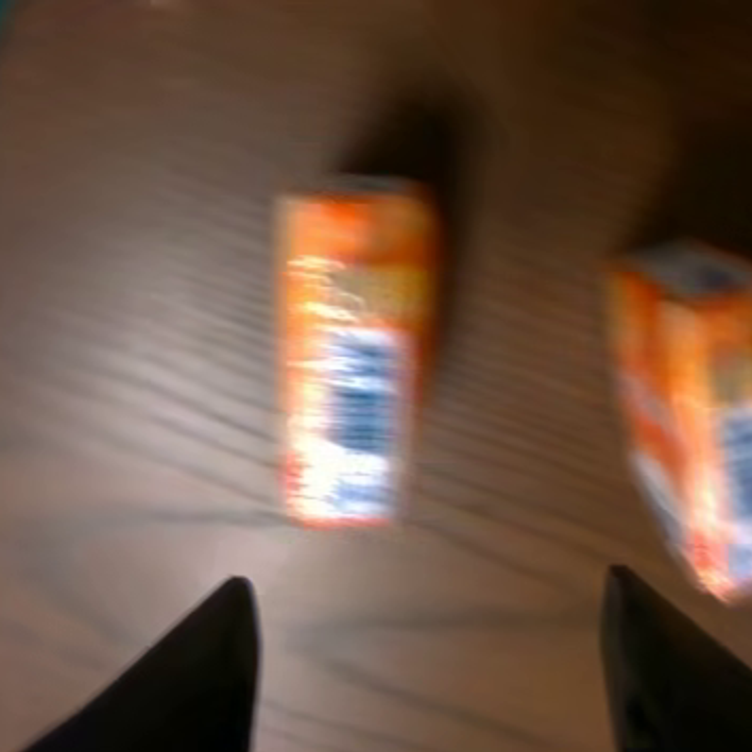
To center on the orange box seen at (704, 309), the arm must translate right.
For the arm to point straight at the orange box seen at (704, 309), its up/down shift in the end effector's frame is 0.025 m up.
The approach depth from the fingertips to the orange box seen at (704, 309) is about 0.066 m.
